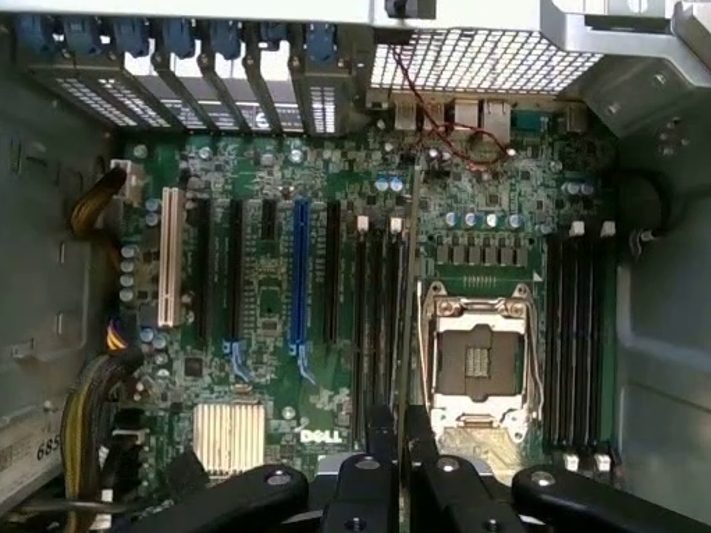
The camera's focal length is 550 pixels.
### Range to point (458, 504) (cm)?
9.3

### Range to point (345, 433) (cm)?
35.0

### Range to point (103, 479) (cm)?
30.3

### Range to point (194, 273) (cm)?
34.8

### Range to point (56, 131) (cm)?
28.0

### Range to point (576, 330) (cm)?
35.5

